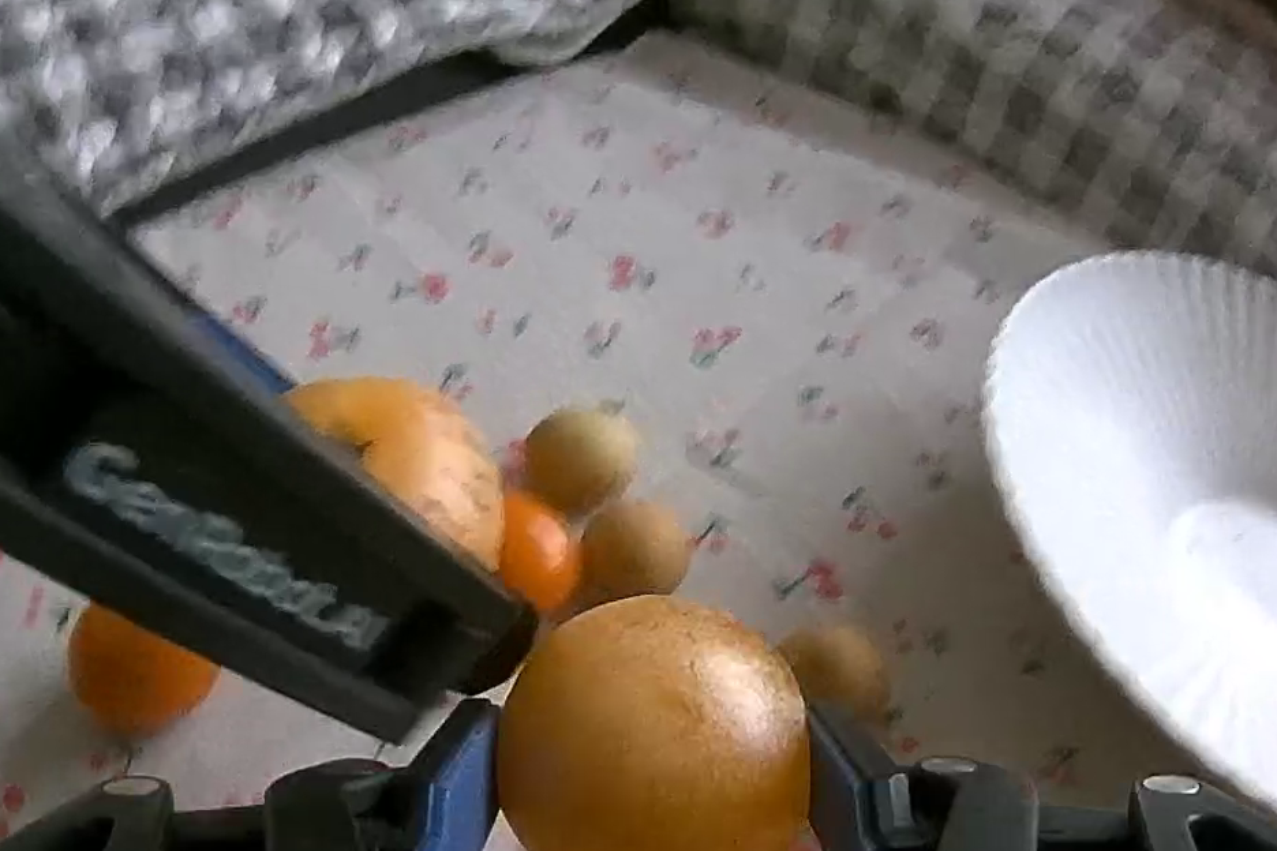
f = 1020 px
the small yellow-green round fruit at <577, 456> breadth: 28 millimetres.
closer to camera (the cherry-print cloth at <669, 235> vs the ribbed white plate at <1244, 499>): The ribbed white plate.
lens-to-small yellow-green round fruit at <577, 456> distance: 251 millimetres.
